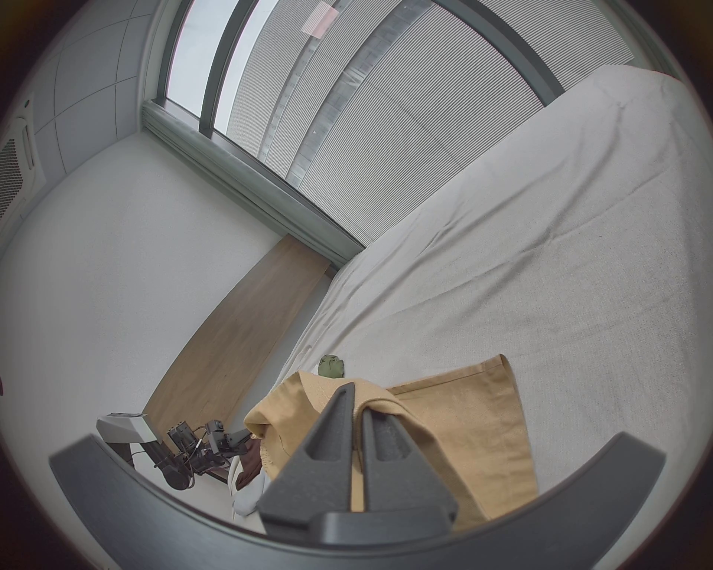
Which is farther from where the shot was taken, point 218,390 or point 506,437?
point 218,390

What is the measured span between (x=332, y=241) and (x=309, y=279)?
0.297 m

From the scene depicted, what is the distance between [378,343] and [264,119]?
140.7 centimetres

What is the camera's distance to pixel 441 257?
0.413 m

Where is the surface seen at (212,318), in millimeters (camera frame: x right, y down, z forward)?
(-759, 173, 874)

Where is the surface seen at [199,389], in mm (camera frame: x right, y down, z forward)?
(-750, 493, 694)

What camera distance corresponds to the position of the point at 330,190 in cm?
112.5

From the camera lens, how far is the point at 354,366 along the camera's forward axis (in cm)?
42.9

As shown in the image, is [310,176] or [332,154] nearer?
[332,154]

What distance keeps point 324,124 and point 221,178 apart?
839 mm

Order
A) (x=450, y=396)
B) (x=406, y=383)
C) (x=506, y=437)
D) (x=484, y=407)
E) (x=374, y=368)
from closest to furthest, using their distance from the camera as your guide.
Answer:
(x=506, y=437), (x=484, y=407), (x=450, y=396), (x=406, y=383), (x=374, y=368)

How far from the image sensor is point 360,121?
0.786 meters

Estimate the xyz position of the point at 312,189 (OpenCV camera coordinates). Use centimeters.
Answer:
(-28.3, -63.5, 116.7)

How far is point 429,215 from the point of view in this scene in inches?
25.98

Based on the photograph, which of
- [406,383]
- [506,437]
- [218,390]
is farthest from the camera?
[218,390]

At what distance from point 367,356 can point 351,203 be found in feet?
3.243

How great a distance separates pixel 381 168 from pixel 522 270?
93.8 cm

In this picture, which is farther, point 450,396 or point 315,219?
point 315,219

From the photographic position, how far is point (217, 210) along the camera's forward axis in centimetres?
114.9

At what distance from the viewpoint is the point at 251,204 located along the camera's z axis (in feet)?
3.948

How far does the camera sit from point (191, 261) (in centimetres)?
94.0

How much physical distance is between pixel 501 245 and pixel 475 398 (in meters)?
0.246

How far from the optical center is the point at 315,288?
1292 millimetres
